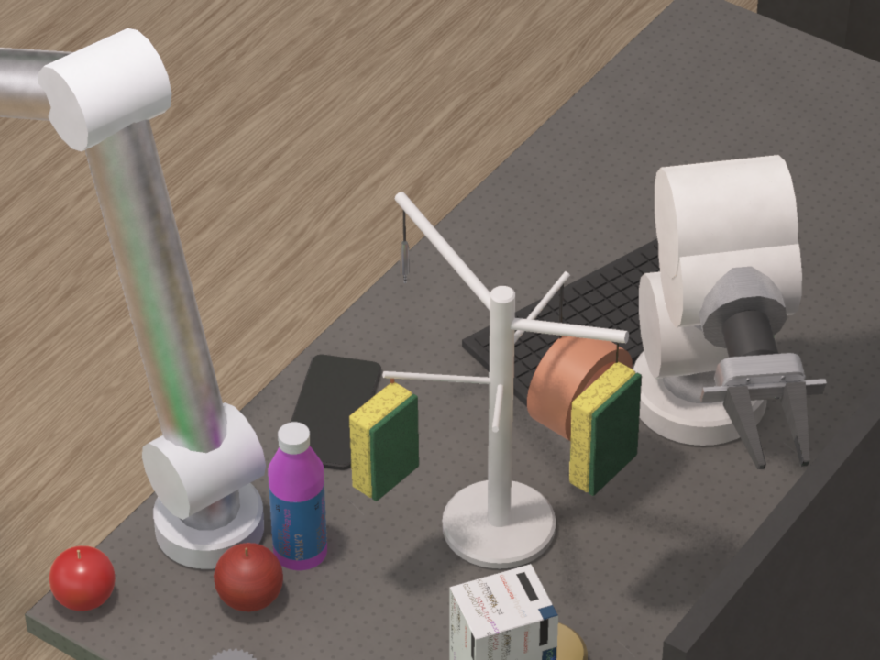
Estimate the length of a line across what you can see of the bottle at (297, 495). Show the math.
Actual size ≈ 5.2 cm
Edge pixels: (269, 498), (323, 494)
Size in the image = sqrt((323 - 269)^2 + (498 - 494)^2) = 54 px
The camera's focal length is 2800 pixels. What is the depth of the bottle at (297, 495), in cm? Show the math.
Distance = focal length * actual size / size in the image = 2800 * 5.2 / 54 = 269.6 cm
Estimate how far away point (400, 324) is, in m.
3.011
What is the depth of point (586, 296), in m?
3.018
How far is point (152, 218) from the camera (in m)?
2.562
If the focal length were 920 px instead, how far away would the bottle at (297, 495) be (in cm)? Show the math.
Distance = focal length * actual size / size in the image = 920 * 5.2 / 54 = 88.6 cm
